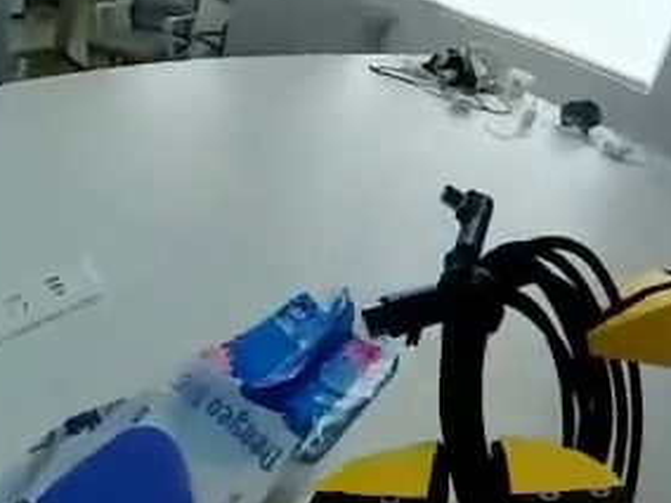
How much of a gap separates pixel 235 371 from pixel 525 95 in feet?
5.044

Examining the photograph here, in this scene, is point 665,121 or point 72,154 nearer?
point 72,154

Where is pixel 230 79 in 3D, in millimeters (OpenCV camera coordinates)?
(-228, -341, 964)

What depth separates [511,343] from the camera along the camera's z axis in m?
0.435

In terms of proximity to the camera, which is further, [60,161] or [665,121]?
[665,121]

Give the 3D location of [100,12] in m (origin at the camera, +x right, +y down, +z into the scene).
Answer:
(-1.457, -1.298, 2.431)

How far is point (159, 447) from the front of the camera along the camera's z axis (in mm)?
264

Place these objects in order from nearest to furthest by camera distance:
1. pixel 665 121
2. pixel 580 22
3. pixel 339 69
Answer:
pixel 339 69
pixel 665 121
pixel 580 22

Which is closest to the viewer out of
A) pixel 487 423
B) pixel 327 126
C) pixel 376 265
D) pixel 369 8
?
pixel 487 423

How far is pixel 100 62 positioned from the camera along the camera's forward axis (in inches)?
105.71

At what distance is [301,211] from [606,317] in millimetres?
440

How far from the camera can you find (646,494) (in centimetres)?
29.2

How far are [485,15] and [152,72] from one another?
175.2 cm

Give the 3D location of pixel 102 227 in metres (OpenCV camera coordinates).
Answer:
(-0.238, -0.020, 0.464)

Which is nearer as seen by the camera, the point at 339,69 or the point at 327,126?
the point at 327,126

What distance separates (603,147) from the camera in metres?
1.178

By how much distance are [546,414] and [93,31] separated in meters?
3.067

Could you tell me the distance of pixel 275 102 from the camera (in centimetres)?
89.0

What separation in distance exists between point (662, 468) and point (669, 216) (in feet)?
2.384

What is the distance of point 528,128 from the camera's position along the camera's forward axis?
1.143m

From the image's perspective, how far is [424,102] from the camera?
3.661 ft

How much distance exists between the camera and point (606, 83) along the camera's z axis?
1.805 metres

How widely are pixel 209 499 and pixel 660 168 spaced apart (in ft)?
4.627
